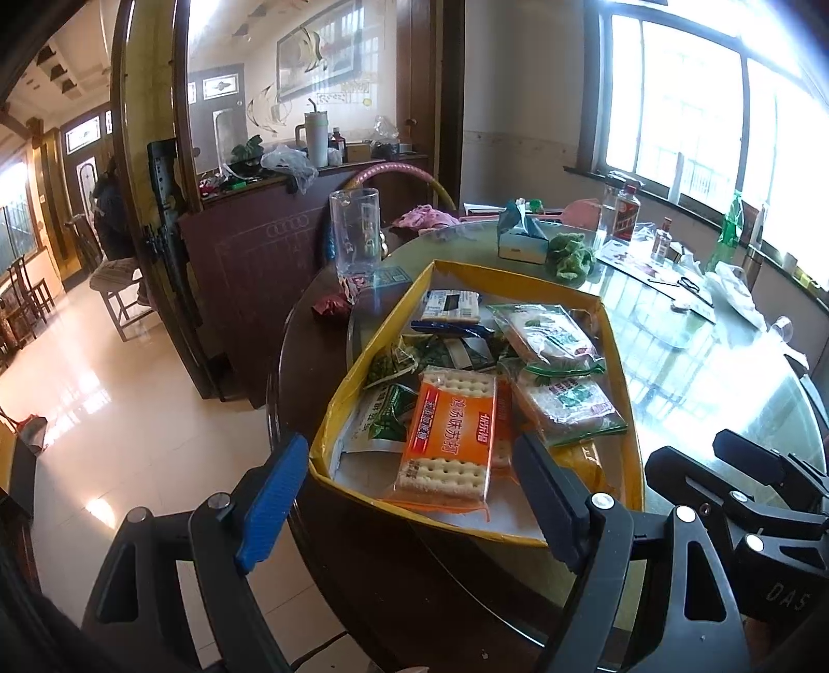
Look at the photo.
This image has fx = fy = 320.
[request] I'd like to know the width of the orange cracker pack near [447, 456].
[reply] The physical width of the orange cracker pack near [447, 456] comes out to 5.3 centimeters.
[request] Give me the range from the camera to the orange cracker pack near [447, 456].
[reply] The scene depth at the orange cracker pack near [447, 456] is 18.8 centimeters.
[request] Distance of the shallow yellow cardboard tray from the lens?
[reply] In this image, the depth of the shallow yellow cardboard tray is roughly 39.6 centimeters.
